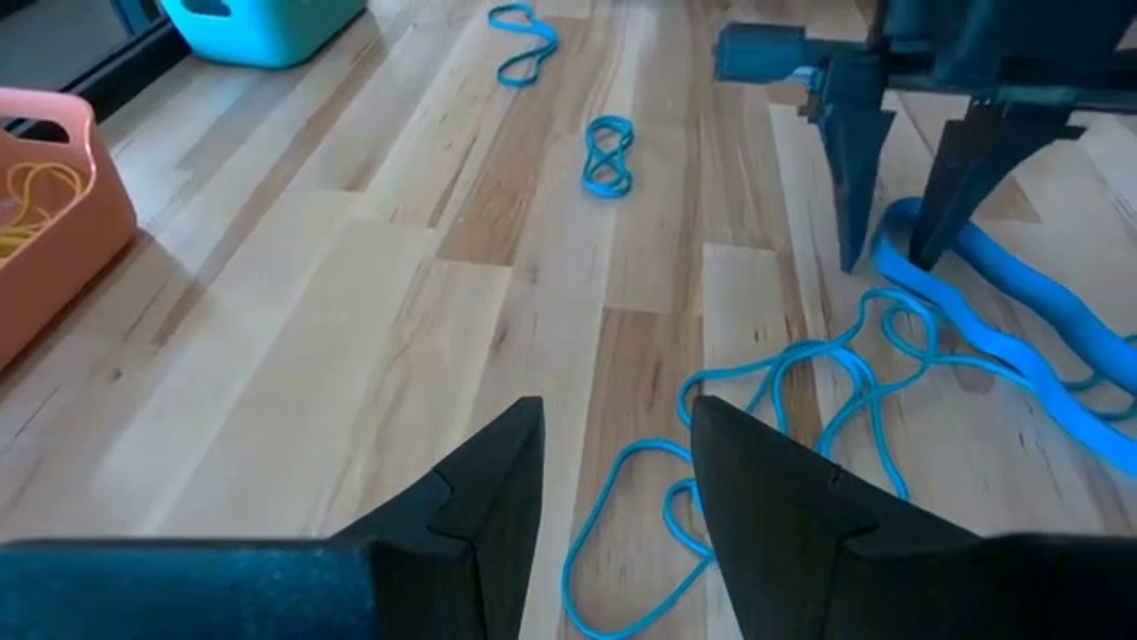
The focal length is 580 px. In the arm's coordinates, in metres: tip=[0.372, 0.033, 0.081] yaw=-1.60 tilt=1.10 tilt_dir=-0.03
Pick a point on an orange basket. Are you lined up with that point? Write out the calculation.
Orange basket: at (61, 255)
Going straight down, the gripper lands at: (608, 590)
Error right in the image ≈ -0.222 m
Error up in the image ≈ 0.121 m
Image right, in the arm's axes = (cos(yaw), sin(yaw)) = (cos(-1.60), sin(-1.60)) = (-0.029, -1.000)
Image up, in the arm's axes = (-sin(yaw), cos(yaw)) = (1.000, -0.029)
Move = error right × image right + error up × image up = -0.222 × (-0.029, -1.000) + 0.121 × (1.000, -0.029) = (0.127, 0.218) m
New position = tip + move = (0.372, 0.033) + (0.127, 0.218) = (0.499, 0.251) m
Length of the move = √(0.127² + 0.218²) = 0.252 m
Lined up (within 0.02 m)? 0.252 ≥ 0.02, so no
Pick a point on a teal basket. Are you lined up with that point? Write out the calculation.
Teal basket: at (267, 34)
Going straight down, the gripper lands at: (608, 590)
Error right in the image ≈ -0.207 m
Error up in the image ≈ 0.327 m
Image right, in the arm's axes = (cos(yaw), sin(yaw)) = (cos(-1.60), sin(-1.60)) = (-0.029, -1.000)
Image up, in the arm's axes = (-sin(yaw), cos(yaw)) = (1.000, -0.029)
Move = error right × image right + error up × image up = -0.207 × (-0.029, -1.000) + 0.327 × (1.000, -0.029) = (0.333, 0.198) m
New position = tip + move = (0.372, 0.033) + (0.333, 0.198) = (0.705, 0.231) m
Length of the move = √(0.333² + 0.198²) = 0.387 m
Lined up (within 0.02 m)? 0.387 ≥ 0.02, so no
